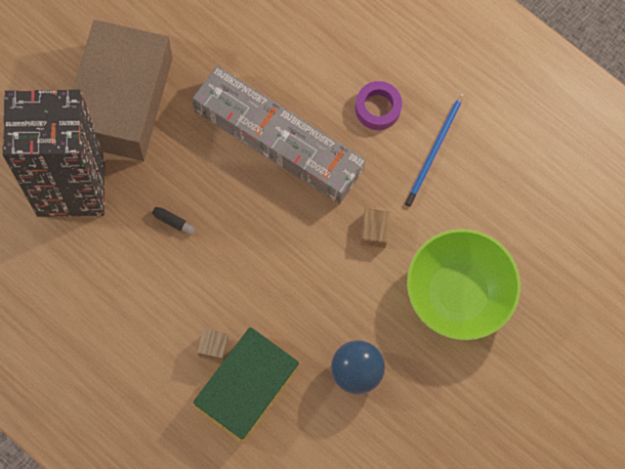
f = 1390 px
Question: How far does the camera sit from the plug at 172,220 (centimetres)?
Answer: 150

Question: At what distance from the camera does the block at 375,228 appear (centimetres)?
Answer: 149

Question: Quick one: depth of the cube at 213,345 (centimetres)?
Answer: 145

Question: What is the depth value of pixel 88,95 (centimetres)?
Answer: 148

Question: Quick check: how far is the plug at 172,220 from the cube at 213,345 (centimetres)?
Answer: 15

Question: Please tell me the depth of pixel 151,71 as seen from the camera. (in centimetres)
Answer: 149

